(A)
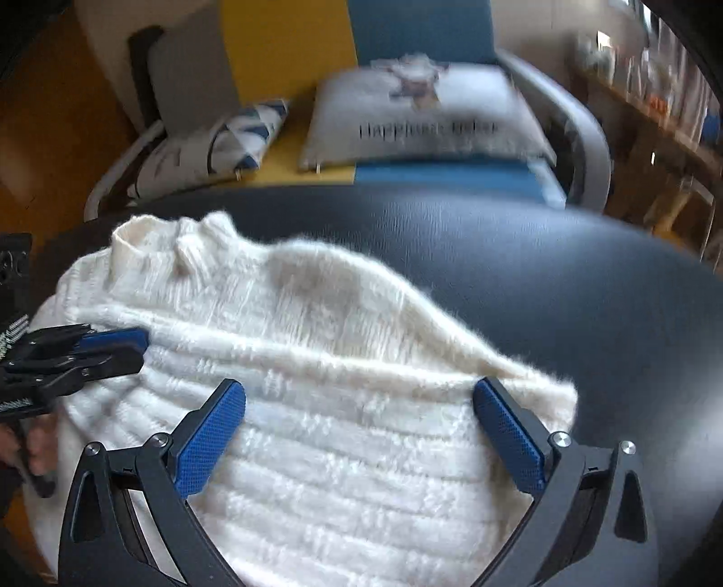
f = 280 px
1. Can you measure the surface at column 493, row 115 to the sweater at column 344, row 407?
58.3 cm
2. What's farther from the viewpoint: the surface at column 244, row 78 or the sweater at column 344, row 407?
The surface at column 244, row 78
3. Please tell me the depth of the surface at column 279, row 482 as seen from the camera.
9.3 cm
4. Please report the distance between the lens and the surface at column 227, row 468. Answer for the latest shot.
9.6 cm
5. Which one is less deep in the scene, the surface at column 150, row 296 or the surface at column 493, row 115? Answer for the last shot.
The surface at column 150, row 296
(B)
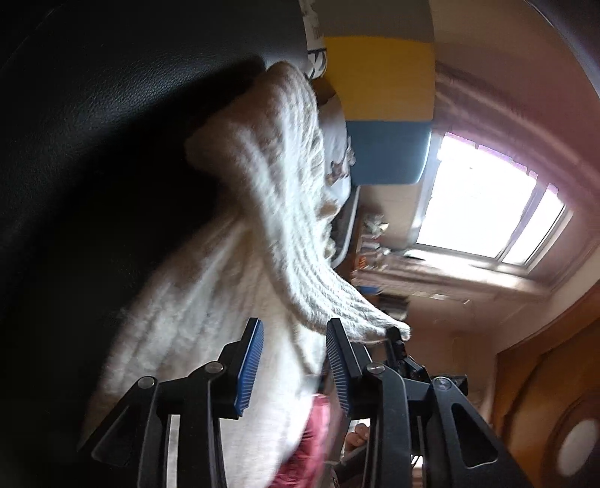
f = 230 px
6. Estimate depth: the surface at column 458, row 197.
130.5 cm
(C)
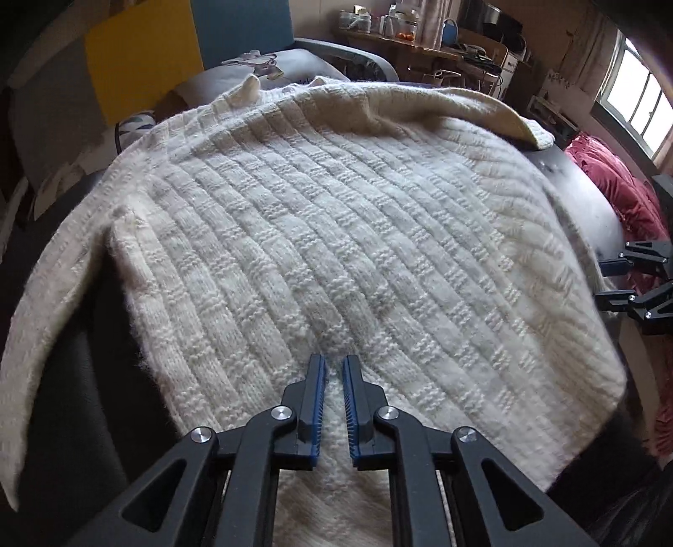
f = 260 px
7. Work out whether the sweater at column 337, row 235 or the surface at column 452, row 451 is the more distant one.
The sweater at column 337, row 235
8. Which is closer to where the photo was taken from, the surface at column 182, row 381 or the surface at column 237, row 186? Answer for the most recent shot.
The surface at column 182, row 381
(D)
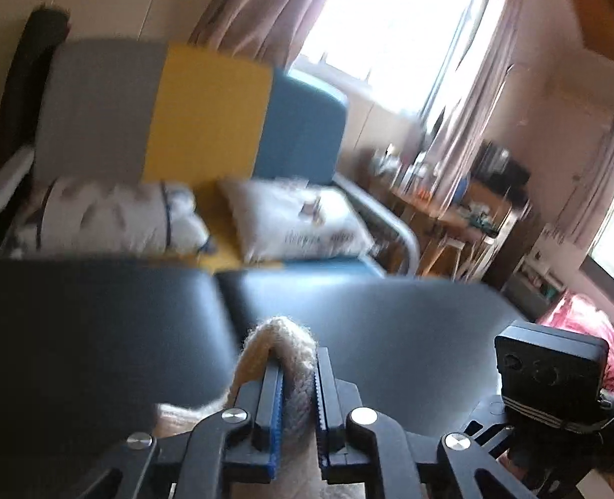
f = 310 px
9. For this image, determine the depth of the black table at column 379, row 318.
51.3 cm
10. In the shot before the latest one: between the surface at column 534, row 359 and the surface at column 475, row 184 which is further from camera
The surface at column 475, row 184
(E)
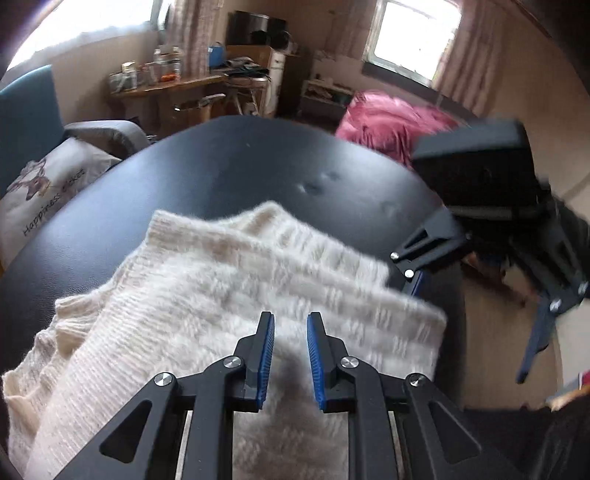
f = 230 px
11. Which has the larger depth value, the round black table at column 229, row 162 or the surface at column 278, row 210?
The round black table at column 229, row 162
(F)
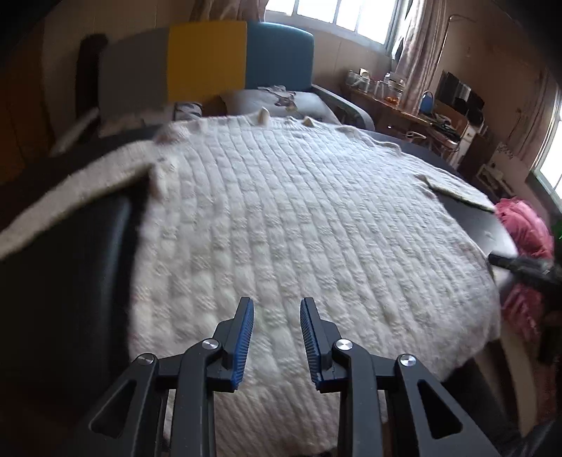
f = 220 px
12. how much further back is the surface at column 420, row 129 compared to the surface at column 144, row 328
102.9 cm
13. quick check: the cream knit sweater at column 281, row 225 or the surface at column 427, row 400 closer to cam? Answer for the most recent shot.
The surface at column 427, row 400
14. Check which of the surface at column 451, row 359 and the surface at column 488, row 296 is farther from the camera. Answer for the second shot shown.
The surface at column 451, row 359
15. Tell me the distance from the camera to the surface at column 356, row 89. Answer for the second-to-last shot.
187.9 cm
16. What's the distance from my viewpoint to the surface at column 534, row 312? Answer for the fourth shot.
223.8 cm
